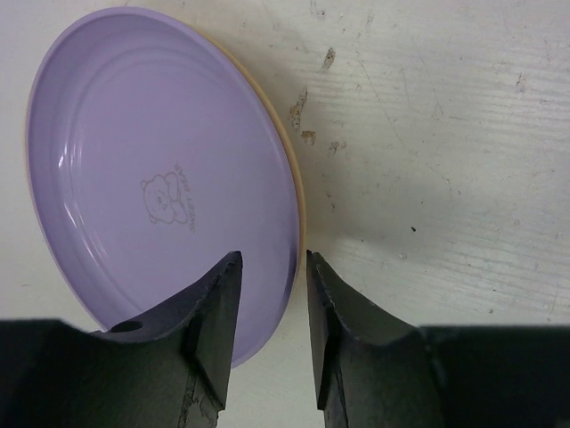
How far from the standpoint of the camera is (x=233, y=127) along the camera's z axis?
0.579 feet

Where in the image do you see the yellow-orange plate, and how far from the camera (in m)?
(301, 218), 0.163 m

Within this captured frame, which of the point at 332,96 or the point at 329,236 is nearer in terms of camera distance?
the point at 332,96

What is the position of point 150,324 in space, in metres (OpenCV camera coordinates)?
(-0.030, 0.023, 0.074)

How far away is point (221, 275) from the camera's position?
112 mm

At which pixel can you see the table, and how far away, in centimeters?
(463,134), 15.0 centimeters

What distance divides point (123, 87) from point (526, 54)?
0.650 feet

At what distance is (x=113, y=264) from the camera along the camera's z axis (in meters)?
0.241

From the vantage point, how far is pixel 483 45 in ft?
0.455

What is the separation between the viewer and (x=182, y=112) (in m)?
0.186

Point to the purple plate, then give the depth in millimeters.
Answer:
(160, 178), 206 millimeters

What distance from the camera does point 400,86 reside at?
0.507ft

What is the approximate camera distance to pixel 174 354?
65 mm

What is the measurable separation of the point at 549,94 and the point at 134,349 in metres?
0.165

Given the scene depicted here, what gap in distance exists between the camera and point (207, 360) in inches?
3.54

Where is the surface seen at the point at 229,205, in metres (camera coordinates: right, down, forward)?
(-0.034, -0.006, 0.191)

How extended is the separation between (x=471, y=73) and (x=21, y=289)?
0.413m

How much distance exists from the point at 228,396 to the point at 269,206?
167 mm

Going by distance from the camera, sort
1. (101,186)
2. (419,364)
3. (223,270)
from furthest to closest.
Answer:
(101,186) > (223,270) > (419,364)

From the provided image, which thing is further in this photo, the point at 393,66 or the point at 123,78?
the point at 123,78
